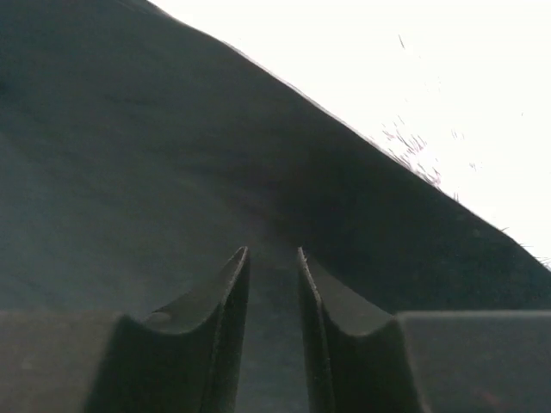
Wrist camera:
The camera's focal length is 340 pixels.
From where the camera sits, does pixel (26, 286) lie nearer than pixel (533, 22)?
1. Yes 2. No
Answer: 2. No
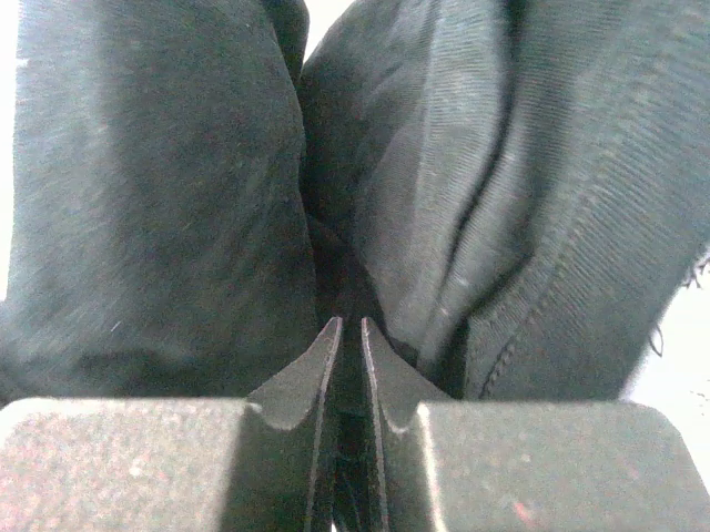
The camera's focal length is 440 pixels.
From where the camera sits, does pixel (387, 381) lie nearer than pixel (422, 58)?
1. No 2. Yes
Answer: 2. Yes
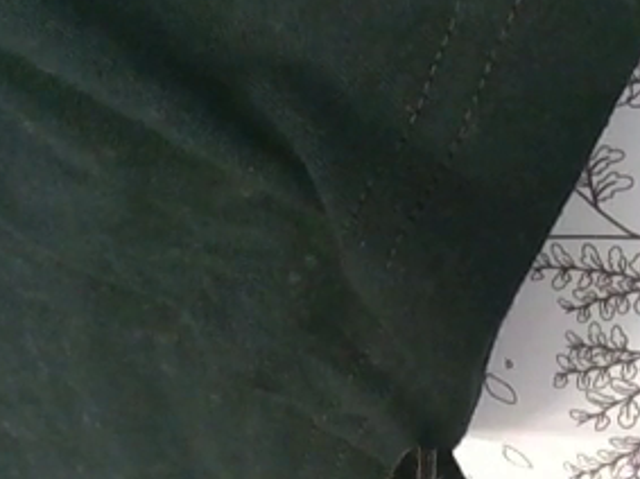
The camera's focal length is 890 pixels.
From where the camera sits, does pixel (148, 473) lie nearer than pixel (392, 401)?
1. Yes 2. No
Answer: 2. No
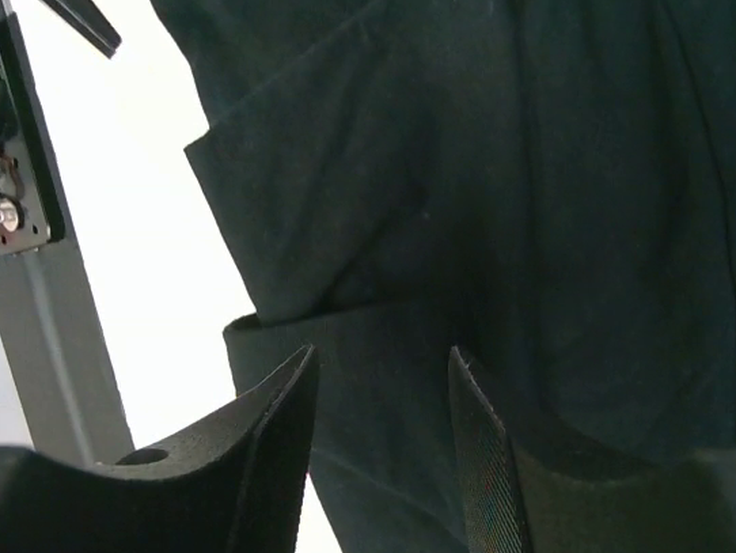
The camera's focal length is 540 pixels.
From where the camera sits, does pixel (542, 446) lie nearer than pixel (614, 434)?
1. Yes 2. No
Answer: 1. Yes
